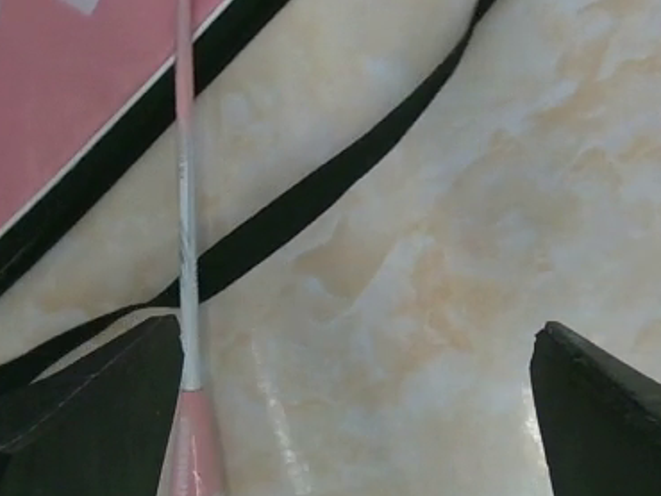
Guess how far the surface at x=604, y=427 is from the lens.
~10.3 centimeters
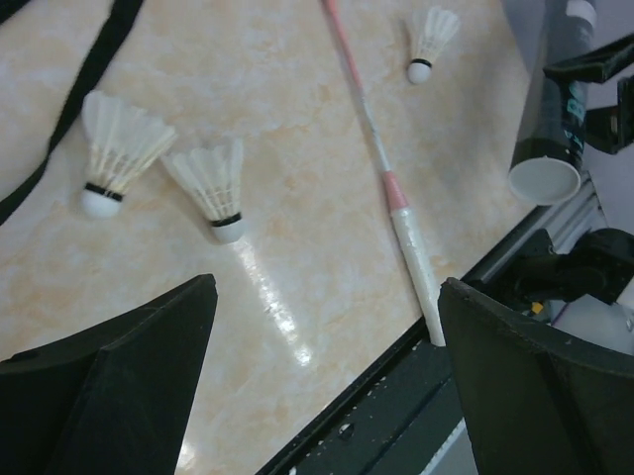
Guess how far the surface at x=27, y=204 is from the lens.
~26.7 centimeters
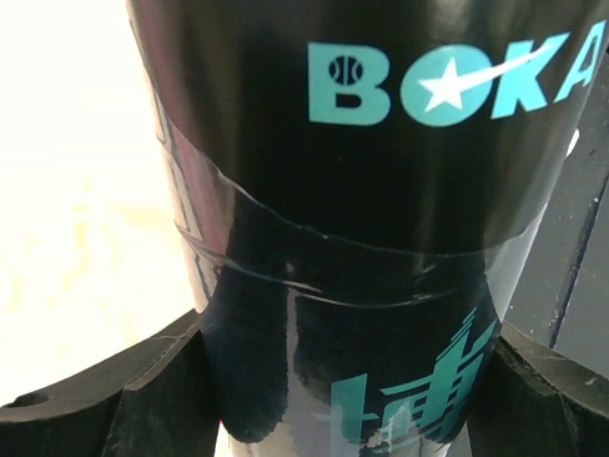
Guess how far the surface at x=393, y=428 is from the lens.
~9.4 centimeters
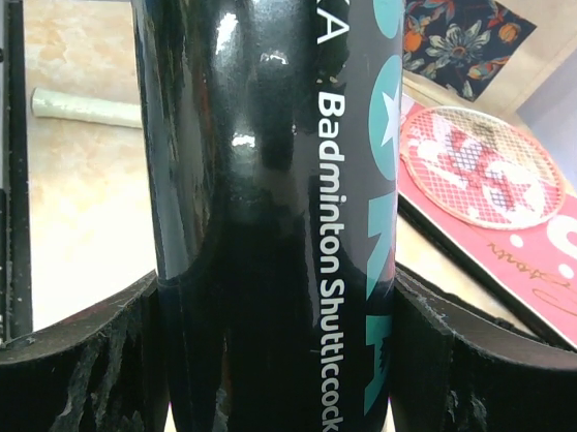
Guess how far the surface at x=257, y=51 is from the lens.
~7.5 centimeters
